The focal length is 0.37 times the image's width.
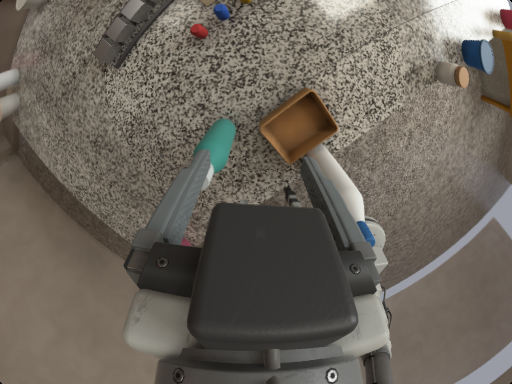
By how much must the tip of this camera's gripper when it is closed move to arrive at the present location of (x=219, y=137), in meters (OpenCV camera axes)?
(-0.059, -0.061, 0.131)

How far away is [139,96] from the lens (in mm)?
366

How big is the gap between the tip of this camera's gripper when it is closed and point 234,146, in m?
0.303

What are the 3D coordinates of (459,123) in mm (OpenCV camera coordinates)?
(1994, -671, 1022)

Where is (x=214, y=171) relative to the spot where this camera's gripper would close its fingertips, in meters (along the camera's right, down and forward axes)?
(-0.059, -0.002, 0.102)

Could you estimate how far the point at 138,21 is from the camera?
0.248 meters

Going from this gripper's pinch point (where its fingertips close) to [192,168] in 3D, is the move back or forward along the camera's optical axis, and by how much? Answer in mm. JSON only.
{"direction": "back", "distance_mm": 38}

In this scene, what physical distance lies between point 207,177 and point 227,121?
0.659ft

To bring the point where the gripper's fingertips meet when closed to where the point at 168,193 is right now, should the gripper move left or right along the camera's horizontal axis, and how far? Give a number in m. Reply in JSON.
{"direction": "left", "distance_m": 0.051}

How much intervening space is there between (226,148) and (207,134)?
0.048 meters

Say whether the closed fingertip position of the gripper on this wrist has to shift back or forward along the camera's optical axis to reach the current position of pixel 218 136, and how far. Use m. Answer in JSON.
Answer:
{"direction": "forward", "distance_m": 0.132}

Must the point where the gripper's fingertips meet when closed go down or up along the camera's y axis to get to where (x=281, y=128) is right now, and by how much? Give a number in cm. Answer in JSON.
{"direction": "up", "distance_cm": 11.9}

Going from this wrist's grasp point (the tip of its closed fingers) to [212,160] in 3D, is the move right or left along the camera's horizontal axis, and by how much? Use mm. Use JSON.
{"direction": "left", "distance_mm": 61}

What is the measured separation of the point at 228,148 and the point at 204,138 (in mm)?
43

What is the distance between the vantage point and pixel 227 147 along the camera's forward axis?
30.1cm

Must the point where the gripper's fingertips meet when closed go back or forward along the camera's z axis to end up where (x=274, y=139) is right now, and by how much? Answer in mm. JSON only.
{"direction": "forward", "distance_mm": 270}

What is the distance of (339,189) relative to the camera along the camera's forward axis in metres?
0.271

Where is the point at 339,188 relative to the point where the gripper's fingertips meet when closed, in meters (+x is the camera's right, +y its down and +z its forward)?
(0.126, 0.022, 0.106)

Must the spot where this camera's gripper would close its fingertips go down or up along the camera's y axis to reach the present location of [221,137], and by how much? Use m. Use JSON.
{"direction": "up", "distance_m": 0.062}

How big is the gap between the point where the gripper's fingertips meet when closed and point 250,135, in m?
0.291
